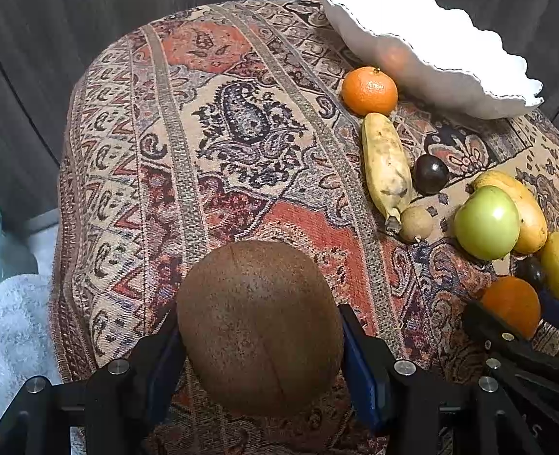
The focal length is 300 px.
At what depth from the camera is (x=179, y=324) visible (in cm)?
9.0

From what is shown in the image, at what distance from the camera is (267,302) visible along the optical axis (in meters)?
0.084

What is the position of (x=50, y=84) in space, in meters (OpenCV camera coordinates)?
(-0.380, -0.246, 0.353)

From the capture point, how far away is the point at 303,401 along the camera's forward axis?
0.277 feet

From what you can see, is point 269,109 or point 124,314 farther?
point 269,109

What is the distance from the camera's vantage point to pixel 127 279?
143mm

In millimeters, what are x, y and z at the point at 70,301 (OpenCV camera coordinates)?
(-116, 41, 134)

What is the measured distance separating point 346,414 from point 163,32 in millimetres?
403

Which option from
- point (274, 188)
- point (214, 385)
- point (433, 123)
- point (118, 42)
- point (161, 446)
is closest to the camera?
point (214, 385)

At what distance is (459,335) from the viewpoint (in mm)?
150

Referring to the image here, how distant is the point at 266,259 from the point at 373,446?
0.117 m

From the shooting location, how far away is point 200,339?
0.274ft

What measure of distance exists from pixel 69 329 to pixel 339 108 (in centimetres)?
24.9

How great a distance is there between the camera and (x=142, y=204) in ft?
0.554

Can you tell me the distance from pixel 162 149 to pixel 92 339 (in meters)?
0.131

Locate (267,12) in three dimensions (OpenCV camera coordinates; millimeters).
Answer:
(-11, -290, 330)

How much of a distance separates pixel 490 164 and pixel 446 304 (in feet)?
0.529

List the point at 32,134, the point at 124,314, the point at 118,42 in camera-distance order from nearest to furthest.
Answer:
1. the point at 124,314
2. the point at 118,42
3. the point at 32,134

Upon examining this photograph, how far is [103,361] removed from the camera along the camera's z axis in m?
0.117

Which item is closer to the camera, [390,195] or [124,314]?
[124,314]

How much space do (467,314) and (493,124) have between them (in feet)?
0.816

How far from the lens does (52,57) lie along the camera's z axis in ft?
1.042

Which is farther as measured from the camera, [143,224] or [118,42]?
[118,42]
